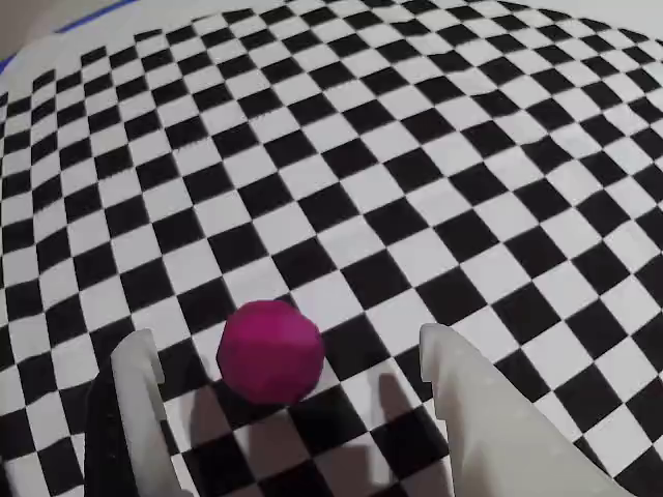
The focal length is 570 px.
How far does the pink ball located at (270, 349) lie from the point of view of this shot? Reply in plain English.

The pink ball located at (270, 349) sits 0.164 m from the camera.

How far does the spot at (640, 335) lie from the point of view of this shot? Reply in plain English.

The spot at (640, 335) sits 0.192 m from the camera.

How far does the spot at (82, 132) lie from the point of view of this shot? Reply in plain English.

The spot at (82, 132) sits 0.272 m from the camera.

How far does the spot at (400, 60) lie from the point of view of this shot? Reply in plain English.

The spot at (400, 60) sits 0.293 m from the camera.

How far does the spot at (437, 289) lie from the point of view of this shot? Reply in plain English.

The spot at (437, 289) sits 0.208 m from the camera.

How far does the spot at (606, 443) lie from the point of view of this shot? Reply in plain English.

The spot at (606, 443) sits 0.169 m from the camera.

